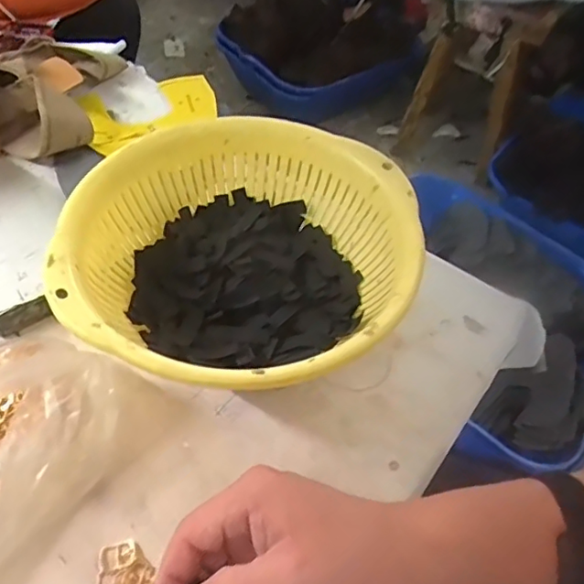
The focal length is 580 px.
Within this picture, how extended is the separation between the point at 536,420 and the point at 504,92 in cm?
62.9

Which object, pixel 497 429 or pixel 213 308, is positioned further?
pixel 497 429

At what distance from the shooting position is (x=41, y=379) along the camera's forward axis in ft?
1.487

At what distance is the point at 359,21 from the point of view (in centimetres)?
139.1

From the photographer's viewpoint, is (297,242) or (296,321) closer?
(296,321)

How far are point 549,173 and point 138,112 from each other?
2.349ft

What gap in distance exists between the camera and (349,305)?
50.4cm

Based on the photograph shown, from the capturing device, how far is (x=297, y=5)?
1441 millimetres

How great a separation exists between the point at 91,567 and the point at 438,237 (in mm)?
904

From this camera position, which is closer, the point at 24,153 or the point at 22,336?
the point at 22,336

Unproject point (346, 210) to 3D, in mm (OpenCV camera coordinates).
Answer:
(50, -76, 540)

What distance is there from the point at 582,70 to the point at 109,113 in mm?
819

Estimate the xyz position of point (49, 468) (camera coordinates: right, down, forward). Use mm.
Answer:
(-174, 127, 418)

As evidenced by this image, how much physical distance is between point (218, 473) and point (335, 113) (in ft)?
3.693

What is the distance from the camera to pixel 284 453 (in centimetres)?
46.3

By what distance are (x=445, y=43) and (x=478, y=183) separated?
296 mm

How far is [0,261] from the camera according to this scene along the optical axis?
524 millimetres

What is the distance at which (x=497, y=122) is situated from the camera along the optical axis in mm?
1146

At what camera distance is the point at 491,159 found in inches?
45.39

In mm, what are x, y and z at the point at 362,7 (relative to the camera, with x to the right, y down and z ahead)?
(179, -717, 1469)

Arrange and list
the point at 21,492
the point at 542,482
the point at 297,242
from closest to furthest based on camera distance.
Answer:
the point at 542,482 < the point at 21,492 < the point at 297,242

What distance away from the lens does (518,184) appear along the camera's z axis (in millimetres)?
1101

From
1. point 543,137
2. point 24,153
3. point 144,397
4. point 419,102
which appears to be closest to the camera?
point 144,397
